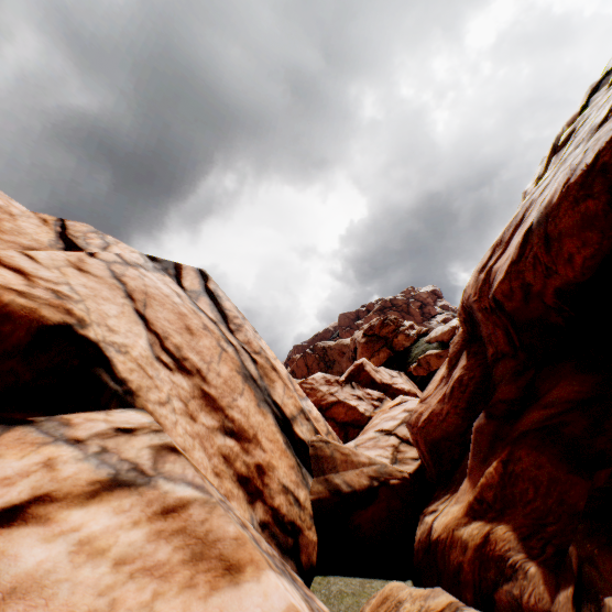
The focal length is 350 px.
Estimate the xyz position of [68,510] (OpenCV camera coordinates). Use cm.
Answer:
(-273, 234, 401)

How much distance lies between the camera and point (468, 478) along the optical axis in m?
8.08

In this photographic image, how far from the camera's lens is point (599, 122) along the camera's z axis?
6.56m

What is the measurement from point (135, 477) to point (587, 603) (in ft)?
17.5

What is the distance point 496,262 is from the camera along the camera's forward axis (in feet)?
28.3

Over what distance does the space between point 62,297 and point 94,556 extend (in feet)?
17.6

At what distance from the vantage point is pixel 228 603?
3.34 meters

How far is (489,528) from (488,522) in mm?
209

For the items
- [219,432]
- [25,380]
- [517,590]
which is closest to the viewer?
[517,590]

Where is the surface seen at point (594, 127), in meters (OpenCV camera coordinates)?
(5.41, -3.35, 6.69)

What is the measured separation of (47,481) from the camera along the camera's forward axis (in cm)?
435

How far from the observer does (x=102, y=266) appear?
9.75 m

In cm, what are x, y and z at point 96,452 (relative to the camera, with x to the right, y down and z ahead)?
(-303, 212, 504)

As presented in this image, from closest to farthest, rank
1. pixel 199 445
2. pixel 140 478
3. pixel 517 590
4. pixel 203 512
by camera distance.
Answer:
pixel 203 512 < pixel 140 478 < pixel 517 590 < pixel 199 445

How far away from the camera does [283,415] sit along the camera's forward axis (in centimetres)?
1319

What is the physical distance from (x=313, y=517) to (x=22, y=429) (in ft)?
28.3

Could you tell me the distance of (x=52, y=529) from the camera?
12.2 feet

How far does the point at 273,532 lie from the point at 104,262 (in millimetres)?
8722

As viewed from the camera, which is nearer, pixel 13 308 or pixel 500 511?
pixel 13 308

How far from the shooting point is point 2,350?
5.81 m

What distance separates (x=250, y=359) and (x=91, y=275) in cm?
644

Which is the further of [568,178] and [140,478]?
[568,178]

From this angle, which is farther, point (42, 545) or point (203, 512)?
point (203, 512)
